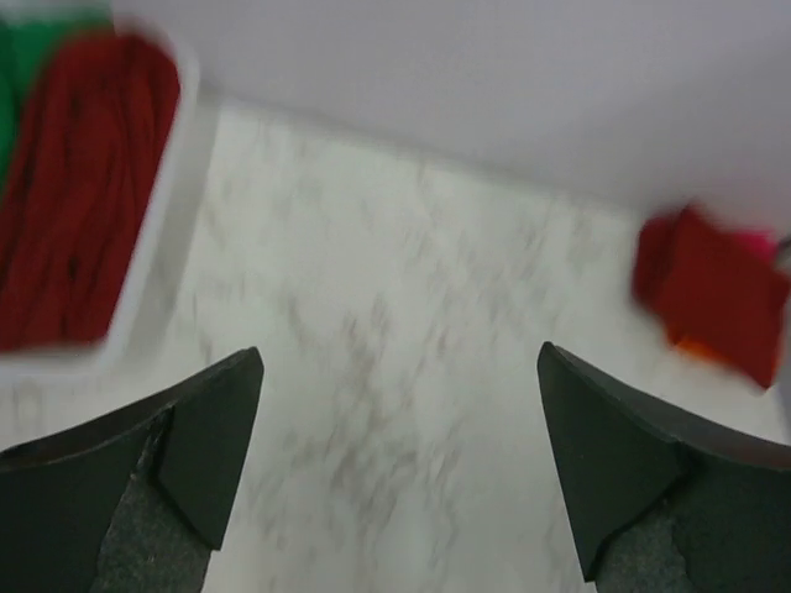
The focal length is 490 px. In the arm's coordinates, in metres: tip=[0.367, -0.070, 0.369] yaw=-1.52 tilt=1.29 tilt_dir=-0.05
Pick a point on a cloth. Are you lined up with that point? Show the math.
Cloth: pixel (97, 117)
Going straight down, the gripper lands at: (265, 456)
Error right in the picture ≈ -0.180 m
Error up in the picture ≈ 0.257 m
Picture right, in the arm's axes = (cos(yaw), sin(yaw)) = (cos(-1.52), sin(-1.52)) = (0.051, -0.999)
Picture up, in the arm's axes = (-sin(yaw), cos(yaw)) = (0.999, 0.051)
Move = error right × picture right + error up × picture up = -0.180 × (0.051, -0.999) + 0.257 × (0.999, 0.051) = (0.248, 0.193) m
Target = tip + move = (0.367, -0.070) + (0.248, 0.193) = (0.615, 0.123) m
Length of the move = √(0.248² + 0.193²) = 0.314 m
Lined up (within 0.02 m)? 0.314 ≥ 0.02, so no
